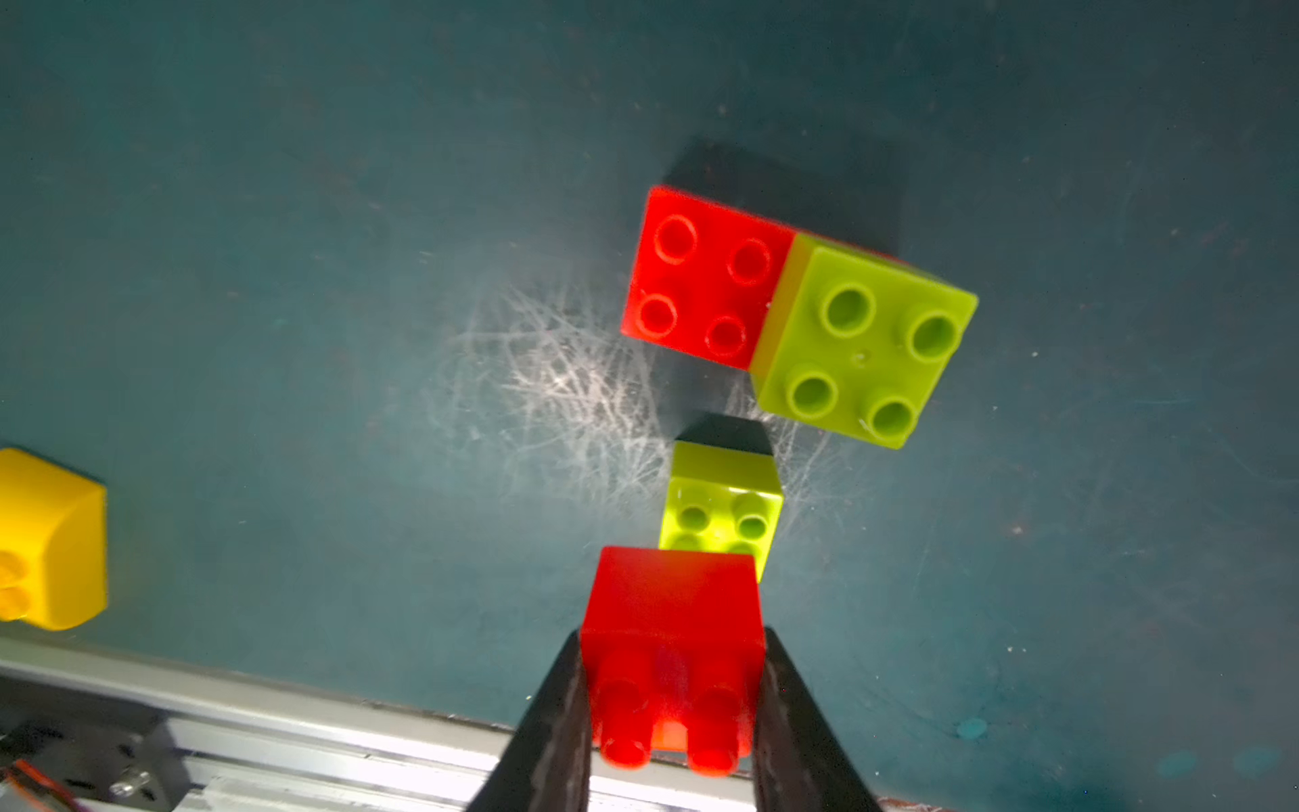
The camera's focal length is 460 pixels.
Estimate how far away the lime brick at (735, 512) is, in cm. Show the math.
Physical size: about 3.1 cm
Edge pixels: (666, 501), (777, 519)
Size in pixels = sqrt((777 - 666)^2 + (519 - 501)^2) = 112 px
Depth = focal length * physical size / size in pixels = 460 * 3.1 / 112 = 12.7 cm
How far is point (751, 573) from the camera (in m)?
0.092
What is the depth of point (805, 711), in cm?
7.2
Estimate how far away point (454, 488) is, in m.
0.154
